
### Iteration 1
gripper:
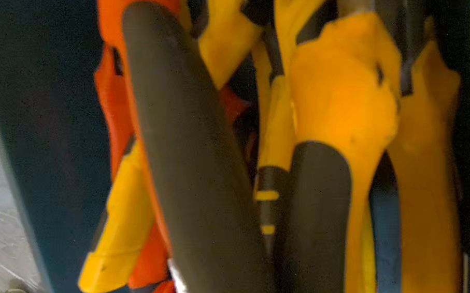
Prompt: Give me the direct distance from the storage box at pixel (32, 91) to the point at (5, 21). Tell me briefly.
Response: Roughly 24 mm.

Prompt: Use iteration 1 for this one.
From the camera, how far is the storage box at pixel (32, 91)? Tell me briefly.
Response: 152 mm, roughly.


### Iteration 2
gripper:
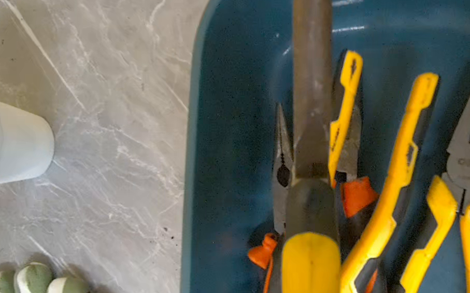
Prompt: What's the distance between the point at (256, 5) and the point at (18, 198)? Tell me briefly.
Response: Roughly 267 mm.

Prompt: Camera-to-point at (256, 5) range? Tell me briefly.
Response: It's roughly 192 mm from the lens.

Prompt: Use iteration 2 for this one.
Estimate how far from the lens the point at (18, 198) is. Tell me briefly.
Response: Looks like 337 mm.

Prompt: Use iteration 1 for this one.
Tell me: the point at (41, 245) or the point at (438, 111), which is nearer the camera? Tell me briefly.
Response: That would be the point at (438, 111).


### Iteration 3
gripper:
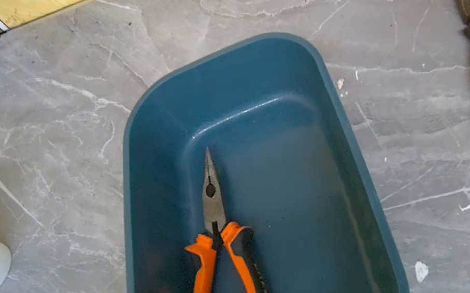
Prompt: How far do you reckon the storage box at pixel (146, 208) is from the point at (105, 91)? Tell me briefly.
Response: 206 mm or so.

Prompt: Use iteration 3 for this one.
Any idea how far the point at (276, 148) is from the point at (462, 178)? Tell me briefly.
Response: Straight line: 152 mm.

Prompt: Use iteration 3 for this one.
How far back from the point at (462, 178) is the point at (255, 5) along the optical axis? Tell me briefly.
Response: It's 174 mm farther away.

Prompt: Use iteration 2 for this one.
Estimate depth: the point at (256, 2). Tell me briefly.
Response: I'd estimate 189 mm.

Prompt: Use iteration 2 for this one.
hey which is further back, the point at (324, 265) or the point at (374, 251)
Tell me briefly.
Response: That would be the point at (374, 251).

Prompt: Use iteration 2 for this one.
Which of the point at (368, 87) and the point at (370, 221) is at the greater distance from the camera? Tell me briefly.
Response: The point at (368, 87).

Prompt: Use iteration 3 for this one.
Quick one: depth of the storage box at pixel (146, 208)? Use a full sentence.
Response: The camera is 273 mm from the storage box at pixel (146, 208).

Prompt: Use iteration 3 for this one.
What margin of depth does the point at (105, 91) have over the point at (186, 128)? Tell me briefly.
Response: Looks like 100 mm.

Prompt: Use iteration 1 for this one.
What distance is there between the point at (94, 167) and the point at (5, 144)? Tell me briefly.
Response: approx 32 mm

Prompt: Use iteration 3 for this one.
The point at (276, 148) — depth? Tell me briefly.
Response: I'd estimate 306 mm.

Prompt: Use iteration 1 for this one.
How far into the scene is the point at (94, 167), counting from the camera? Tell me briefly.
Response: 165 mm.

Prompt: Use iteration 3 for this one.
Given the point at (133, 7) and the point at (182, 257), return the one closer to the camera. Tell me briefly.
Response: The point at (182, 257) is nearer.

